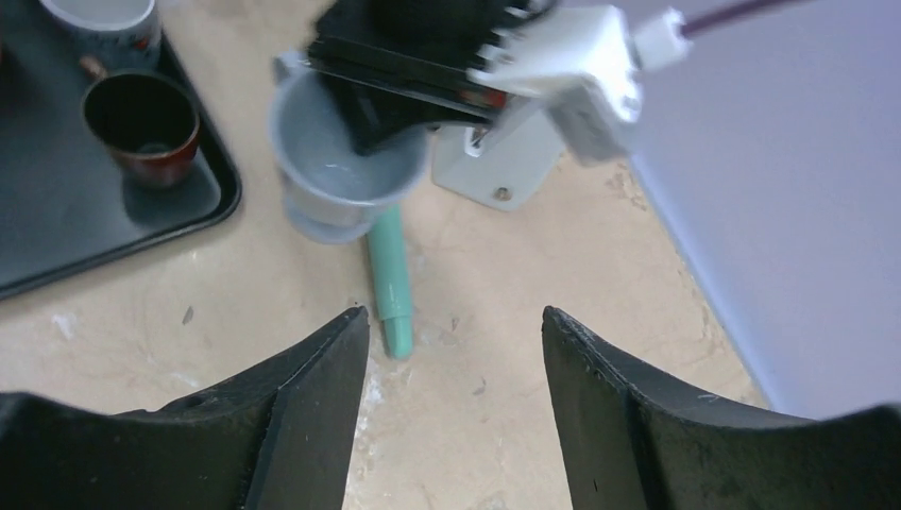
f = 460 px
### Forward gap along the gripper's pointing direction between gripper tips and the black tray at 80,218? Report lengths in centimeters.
18.7 centimeters.

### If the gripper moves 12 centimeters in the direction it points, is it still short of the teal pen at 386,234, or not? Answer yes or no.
Yes.

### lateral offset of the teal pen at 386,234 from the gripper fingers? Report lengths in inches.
2.6 inches to the left.

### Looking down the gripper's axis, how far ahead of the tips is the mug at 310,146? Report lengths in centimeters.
15.2 centimeters.

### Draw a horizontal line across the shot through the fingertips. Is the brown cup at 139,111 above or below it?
Above.

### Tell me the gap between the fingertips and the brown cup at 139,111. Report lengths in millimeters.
339 millimeters.

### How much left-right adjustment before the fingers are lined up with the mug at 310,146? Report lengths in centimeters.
8.5 centimeters to the left.

